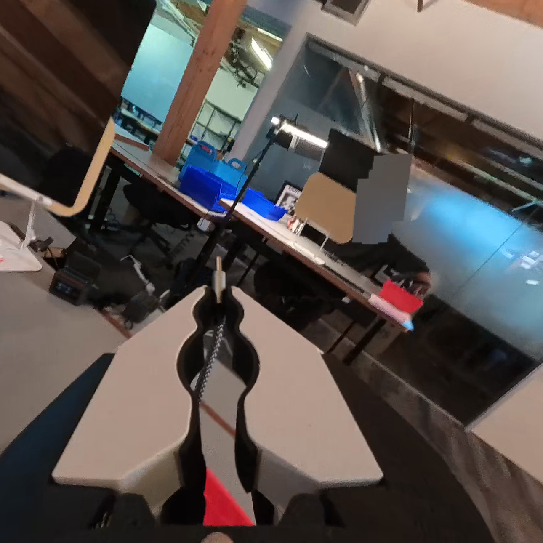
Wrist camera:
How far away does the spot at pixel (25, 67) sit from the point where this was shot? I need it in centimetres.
63.7 cm

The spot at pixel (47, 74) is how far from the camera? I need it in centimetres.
65.1 cm

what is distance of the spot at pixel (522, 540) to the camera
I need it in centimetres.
234.5 cm

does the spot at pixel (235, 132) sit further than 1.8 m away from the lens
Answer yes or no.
Yes

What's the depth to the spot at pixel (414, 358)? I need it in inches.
153.6 in

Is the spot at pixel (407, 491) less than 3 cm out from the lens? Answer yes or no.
No

